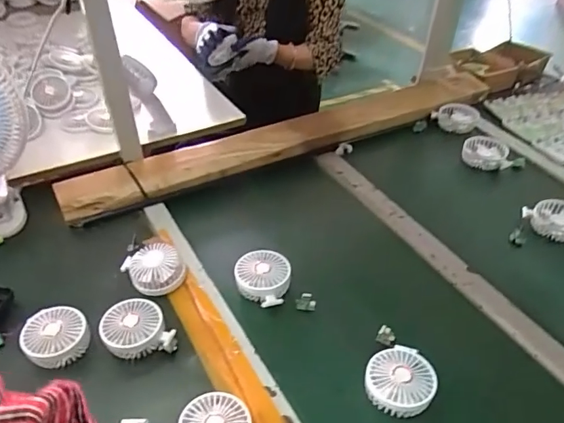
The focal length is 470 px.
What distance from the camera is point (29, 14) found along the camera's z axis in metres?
1.67

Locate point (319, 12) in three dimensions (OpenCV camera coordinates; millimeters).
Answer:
(87, -474, 1240)

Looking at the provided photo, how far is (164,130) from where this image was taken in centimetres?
105.8

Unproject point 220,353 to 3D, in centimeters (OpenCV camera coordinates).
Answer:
(-8.9, 20.7, 65.4)

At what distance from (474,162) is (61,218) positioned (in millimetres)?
819

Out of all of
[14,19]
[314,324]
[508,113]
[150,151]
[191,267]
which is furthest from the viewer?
[14,19]

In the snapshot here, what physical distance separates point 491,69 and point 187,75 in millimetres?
781

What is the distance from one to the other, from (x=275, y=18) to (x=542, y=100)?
673 millimetres

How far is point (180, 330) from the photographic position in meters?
0.69

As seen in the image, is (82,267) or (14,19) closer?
(82,267)

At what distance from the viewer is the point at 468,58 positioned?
128.1cm

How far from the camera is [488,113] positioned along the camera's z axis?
1.11 m

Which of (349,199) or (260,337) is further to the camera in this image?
(349,199)

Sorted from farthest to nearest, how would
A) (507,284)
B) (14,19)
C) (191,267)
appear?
(14,19) > (507,284) > (191,267)

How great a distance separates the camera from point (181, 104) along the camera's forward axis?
4.668 feet

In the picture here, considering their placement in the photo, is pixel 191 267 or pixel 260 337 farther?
pixel 191 267

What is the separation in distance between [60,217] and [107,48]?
33.1cm

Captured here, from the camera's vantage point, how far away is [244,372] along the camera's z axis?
24.84 inches

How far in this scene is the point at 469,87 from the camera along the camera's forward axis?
3.726 ft

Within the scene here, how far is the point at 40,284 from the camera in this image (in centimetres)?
86.3

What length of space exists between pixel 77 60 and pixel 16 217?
0.54 metres

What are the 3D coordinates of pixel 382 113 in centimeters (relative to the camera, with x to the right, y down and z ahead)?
(21.4, -20.1, 106.9)

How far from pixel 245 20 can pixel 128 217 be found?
2.380ft
